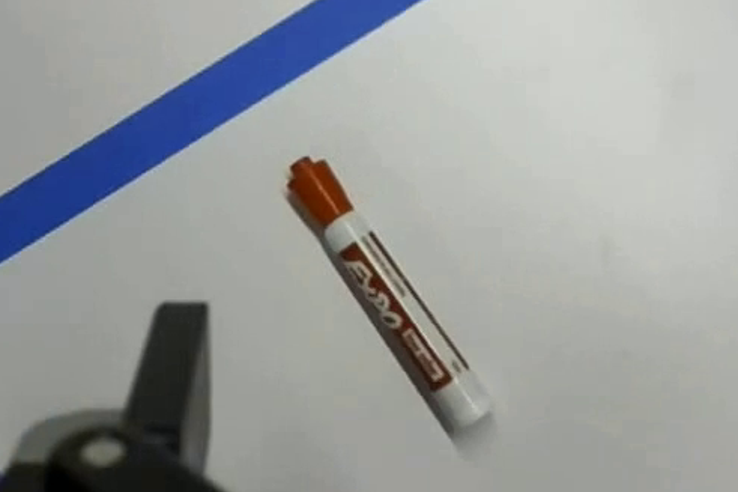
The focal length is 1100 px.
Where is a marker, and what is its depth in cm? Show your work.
Pixel: (391, 304)
Edge pixels: (294, 161), (476, 425)
Apparent size = sqrt((476 - 294)^2 + (425 - 161)^2) = 321 px
Real size: about 12.4 cm
Depth = focal length * real size / apparent size = 1100 * 12.4 / 321 = 42.5 cm
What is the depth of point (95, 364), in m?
0.446
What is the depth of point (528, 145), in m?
0.437
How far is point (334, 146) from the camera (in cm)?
44.5
